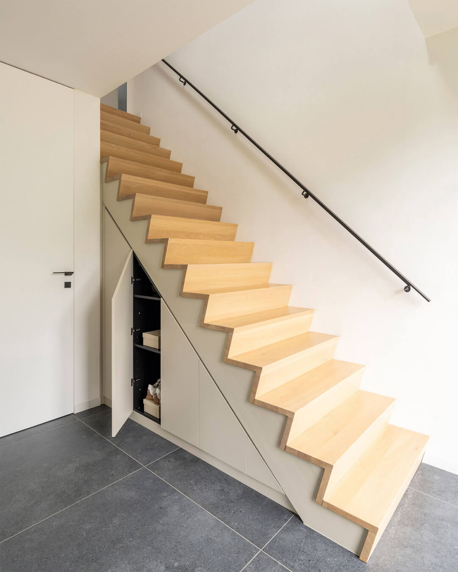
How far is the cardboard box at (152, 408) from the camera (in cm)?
240.6
